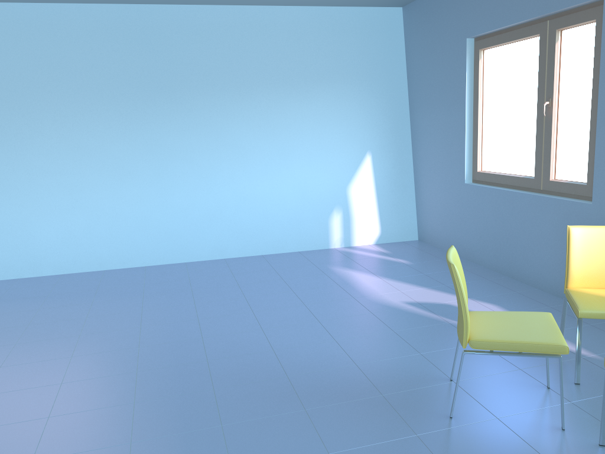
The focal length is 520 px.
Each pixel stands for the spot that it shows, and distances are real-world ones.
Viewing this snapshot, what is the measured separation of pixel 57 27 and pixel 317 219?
305cm

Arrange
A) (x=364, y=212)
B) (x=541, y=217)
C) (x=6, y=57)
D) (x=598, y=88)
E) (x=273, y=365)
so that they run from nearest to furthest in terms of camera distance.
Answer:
(x=273, y=365) → (x=598, y=88) → (x=541, y=217) → (x=6, y=57) → (x=364, y=212)

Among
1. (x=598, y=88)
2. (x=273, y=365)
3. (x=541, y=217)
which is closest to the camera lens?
(x=273, y=365)

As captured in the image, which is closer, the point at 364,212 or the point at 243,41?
the point at 243,41

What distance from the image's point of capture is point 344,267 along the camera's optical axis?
4.83 meters

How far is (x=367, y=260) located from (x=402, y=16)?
2.71 m

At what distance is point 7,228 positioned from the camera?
489 cm

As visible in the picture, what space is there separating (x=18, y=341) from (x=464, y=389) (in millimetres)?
2782

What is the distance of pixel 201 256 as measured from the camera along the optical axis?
5.32 m

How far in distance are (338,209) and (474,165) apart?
1477 millimetres

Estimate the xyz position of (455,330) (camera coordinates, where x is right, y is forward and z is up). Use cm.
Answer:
(96, 328, -64)

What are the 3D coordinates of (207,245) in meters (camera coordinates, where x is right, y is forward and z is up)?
(-0.96, 5.31, -0.18)

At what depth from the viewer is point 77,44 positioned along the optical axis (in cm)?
484

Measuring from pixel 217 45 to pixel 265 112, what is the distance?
80cm

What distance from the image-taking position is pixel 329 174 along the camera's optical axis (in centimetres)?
550

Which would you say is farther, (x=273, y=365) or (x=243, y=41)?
(x=243, y=41)

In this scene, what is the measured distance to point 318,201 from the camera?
5.49m

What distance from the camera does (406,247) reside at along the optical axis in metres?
5.48

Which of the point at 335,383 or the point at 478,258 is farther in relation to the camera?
the point at 478,258

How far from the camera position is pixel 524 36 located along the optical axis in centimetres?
394

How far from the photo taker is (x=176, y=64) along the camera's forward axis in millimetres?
5070

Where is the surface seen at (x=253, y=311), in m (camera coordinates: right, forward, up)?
(-0.36, 3.78, -0.61)

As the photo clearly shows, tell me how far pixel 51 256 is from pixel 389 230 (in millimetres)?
3421
